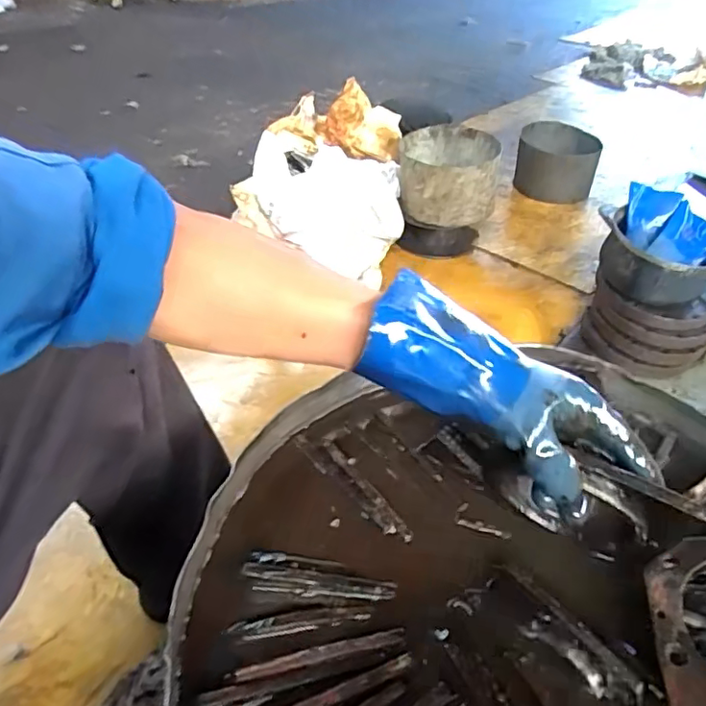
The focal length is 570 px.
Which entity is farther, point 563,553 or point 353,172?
point 353,172

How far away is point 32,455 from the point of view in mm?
553

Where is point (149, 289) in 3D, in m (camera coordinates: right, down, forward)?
(-0.126, -0.042, 0.364)

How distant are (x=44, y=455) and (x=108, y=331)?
0.799 feet

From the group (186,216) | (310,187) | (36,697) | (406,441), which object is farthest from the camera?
(310,187)

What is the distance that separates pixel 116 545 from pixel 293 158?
1.072 meters

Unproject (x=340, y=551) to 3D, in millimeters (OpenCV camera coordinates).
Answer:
(-10, 185, 563)

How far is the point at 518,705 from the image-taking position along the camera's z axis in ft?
1.511

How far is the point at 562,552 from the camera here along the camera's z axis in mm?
547

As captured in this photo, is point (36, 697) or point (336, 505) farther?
point (36, 697)

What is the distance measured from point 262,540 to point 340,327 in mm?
273

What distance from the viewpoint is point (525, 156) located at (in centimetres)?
185.7

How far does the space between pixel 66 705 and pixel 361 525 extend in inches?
21.14

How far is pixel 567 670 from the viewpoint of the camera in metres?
0.472

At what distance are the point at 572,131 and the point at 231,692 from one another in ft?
6.387

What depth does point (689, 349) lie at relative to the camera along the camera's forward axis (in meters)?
1.151

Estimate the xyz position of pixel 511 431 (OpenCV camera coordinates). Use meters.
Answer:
(0.109, 0.052, 0.386)

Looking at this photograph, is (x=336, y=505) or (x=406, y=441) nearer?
(x=336, y=505)

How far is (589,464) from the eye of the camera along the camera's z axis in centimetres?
39.5

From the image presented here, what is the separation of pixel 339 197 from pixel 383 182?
18.1 centimetres

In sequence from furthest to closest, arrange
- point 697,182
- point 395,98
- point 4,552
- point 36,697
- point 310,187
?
point 395,98, point 697,182, point 310,187, point 36,697, point 4,552

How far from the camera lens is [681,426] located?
63.3cm

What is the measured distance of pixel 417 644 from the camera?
1.632ft
